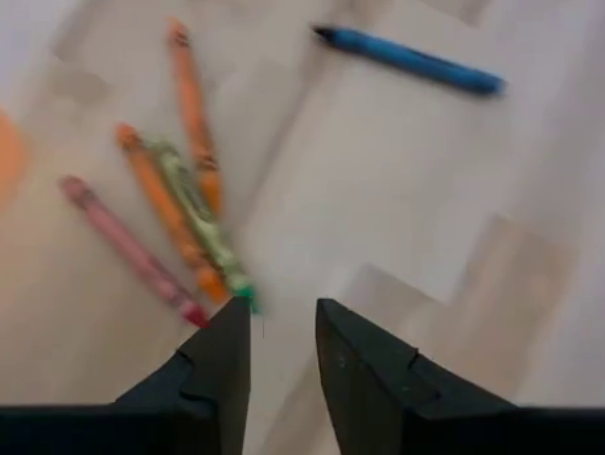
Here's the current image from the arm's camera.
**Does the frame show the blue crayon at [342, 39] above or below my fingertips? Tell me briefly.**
The blue crayon at [342, 39] appears above the fingertips in the frame.

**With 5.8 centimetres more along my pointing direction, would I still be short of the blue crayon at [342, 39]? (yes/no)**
yes

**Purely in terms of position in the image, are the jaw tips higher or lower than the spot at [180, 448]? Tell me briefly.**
The jaw tips are higher in the image.

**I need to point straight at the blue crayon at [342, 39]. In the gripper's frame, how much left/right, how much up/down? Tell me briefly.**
Shift 3.5 centimetres right and 7.6 centimetres up.

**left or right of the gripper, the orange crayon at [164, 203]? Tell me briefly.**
It's left for the orange crayon at [164, 203].

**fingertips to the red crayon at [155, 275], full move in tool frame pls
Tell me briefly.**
Move 5.0 centimetres left, 2.2 centimetres down and 7.3 centimetres forward.

